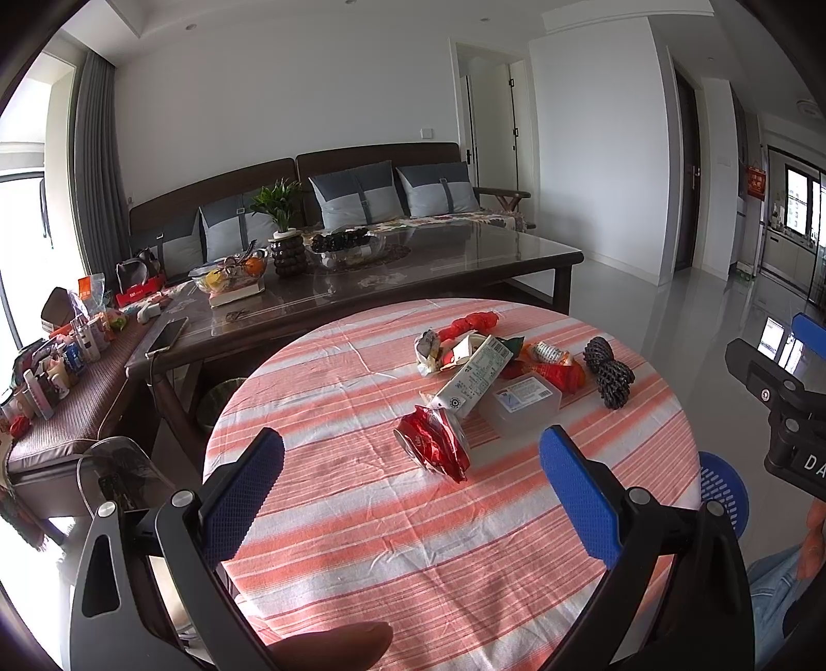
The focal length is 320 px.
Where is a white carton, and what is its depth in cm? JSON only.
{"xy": [473, 380], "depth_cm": 34.6}
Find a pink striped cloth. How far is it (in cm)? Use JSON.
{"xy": [362, 516], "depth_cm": 26.5}
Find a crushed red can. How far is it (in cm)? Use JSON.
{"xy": [434, 445], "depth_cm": 28.7}
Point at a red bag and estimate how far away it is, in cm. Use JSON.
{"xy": [473, 324], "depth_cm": 52.7}
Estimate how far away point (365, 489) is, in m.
0.29
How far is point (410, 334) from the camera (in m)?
0.57
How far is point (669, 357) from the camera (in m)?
1.18
